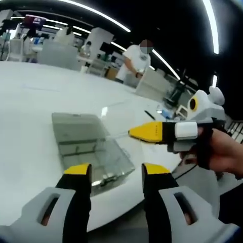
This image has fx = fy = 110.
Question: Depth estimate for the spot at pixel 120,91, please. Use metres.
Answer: 1.059 metres.

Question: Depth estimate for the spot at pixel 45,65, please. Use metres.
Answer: 0.750 metres.

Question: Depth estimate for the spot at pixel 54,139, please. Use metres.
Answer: 0.255 metres.

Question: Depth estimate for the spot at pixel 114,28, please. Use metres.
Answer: 3.601 metres.

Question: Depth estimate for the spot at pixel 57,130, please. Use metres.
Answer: 0.244 metres.

